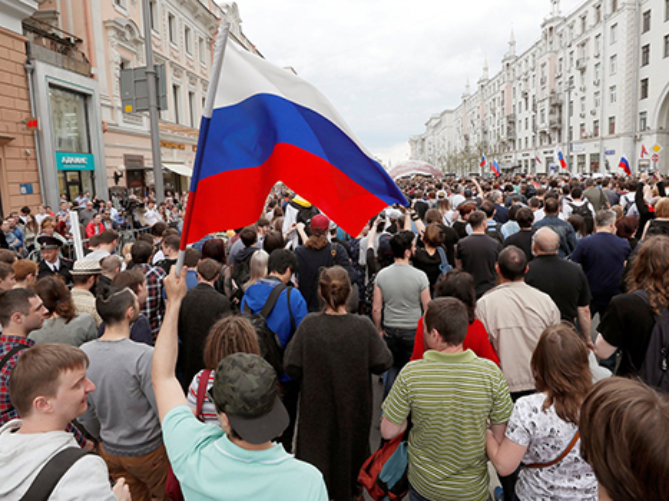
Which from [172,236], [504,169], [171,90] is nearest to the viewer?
[172,236]

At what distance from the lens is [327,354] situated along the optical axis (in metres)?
3.28

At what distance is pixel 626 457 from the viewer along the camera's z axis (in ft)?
4.08

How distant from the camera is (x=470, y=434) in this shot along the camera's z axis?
2495mm

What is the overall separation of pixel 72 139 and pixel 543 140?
58.9 m

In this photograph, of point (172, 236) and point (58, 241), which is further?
point (58, 241)

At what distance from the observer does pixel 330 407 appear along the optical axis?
335 centimetres

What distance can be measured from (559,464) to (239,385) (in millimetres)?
1655

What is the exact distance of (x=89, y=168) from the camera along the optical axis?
18.8 metres

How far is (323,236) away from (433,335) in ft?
11.1

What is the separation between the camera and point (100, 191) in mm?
19653

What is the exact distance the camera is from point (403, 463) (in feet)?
9.38

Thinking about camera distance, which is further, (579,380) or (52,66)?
(52,66)

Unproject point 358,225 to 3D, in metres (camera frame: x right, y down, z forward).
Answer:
(0.16, -0.16, 3.03)

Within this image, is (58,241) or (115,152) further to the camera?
(115,152)

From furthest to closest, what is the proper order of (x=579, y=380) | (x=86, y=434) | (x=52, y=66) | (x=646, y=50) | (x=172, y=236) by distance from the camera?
(x=646, y=50) > (x=52, y=66) > (x=172, y=236) > (x=86, y=434) > (x=579, y=380)

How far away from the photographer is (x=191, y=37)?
30.9m

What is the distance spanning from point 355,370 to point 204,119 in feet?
6.31

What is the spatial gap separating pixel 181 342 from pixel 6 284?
171cm

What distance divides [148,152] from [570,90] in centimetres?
4768

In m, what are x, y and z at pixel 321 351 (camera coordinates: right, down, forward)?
(-0.09, 0.70, 3.28)

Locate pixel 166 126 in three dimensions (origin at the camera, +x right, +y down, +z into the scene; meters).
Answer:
(-8.53, -6.31, 24.19)

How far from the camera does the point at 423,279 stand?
4.50m
